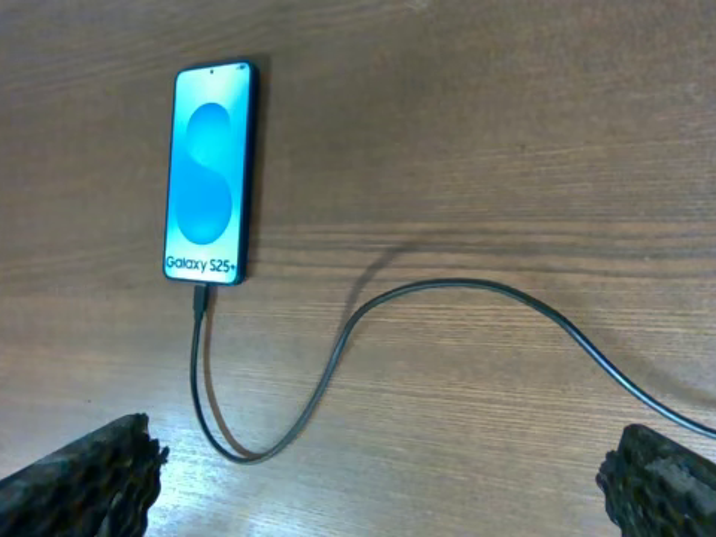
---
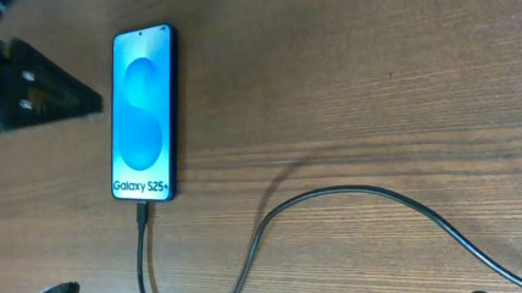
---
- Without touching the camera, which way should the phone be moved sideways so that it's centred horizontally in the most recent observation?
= right
